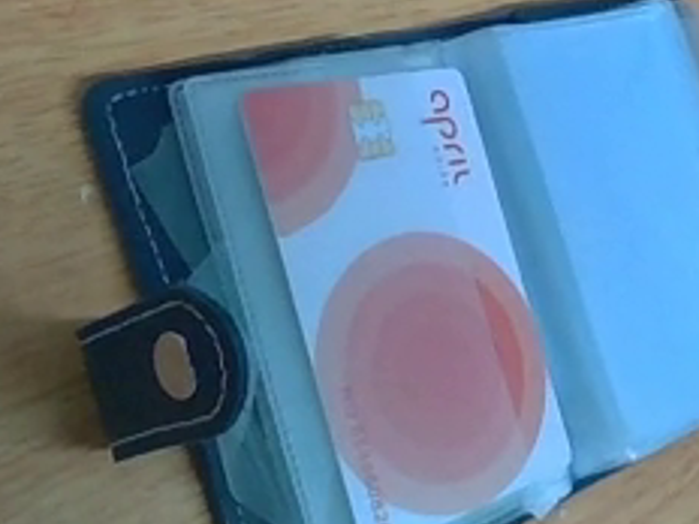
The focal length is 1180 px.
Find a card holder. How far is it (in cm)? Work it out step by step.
Position in the image: (631, 251)
Edge pixels: (386, 36), (544, 510)
Apparent span = sqrt((544 - 386)**2 + (510 - 36)**2) = 500 px
Actual span ~ 10.0 cm
Distance from the camera = focal length * actual span / apparent span = 1180 * 10.0 / 500 = 23.6 cm
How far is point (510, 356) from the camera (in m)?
0.236
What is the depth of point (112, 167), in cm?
20.1
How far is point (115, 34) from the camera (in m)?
0.211
